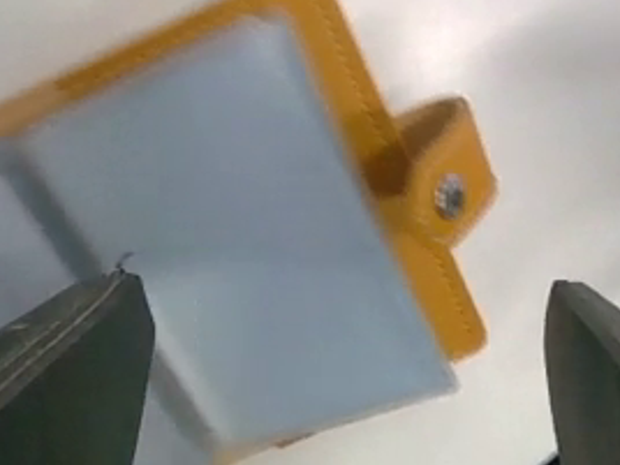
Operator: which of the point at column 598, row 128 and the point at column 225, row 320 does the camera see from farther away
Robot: the point at column 598, row 128
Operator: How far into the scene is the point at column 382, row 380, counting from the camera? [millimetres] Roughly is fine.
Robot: approximately 222 mm
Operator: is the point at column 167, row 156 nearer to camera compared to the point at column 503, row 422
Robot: yes
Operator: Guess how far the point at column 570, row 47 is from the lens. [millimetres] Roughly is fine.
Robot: approximately 299 mm
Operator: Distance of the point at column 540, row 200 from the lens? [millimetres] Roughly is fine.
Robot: approximately 302 mm
